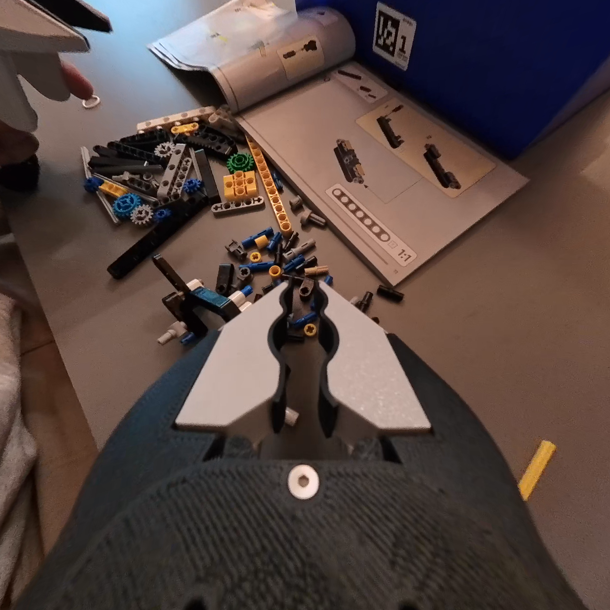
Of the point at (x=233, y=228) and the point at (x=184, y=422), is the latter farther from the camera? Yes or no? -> No.
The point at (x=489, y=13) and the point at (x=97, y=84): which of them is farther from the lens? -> point at (x=97, y=84)
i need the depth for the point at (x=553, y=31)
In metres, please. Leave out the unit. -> 0.129
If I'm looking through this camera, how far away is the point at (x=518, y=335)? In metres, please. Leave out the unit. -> 0.147
